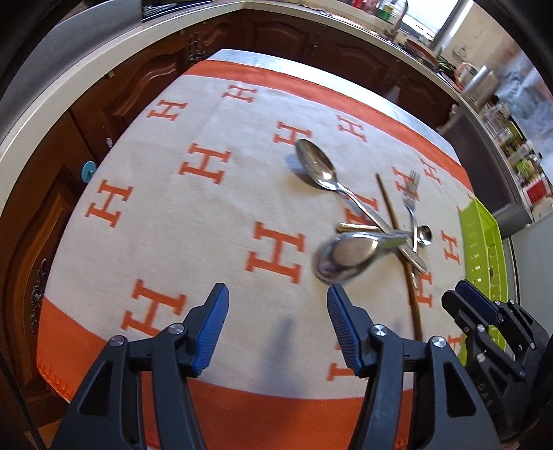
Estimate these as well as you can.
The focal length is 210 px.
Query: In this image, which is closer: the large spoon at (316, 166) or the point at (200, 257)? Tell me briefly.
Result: Closer: the point at (200, 257)
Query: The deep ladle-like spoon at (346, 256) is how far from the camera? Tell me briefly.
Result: Roughly 171 millimeters from the viewpoint.
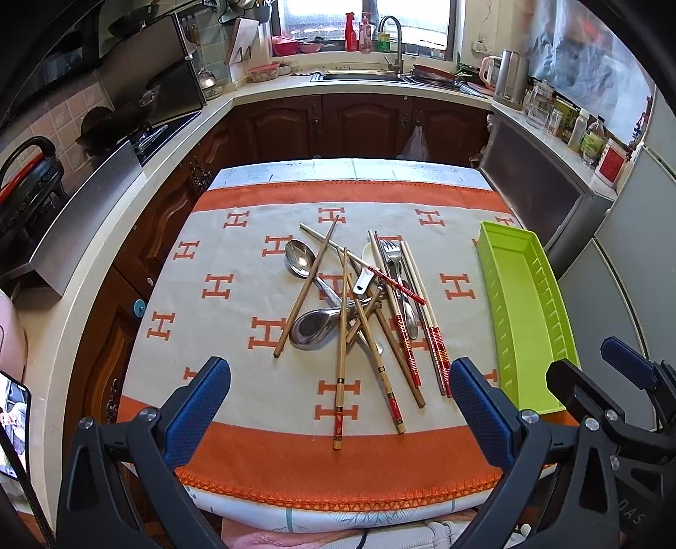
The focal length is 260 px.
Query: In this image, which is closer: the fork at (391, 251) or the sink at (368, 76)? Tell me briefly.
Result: Closer: the fork
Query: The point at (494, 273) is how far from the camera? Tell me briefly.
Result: Roughly 313 millimeters from the viewpoint.
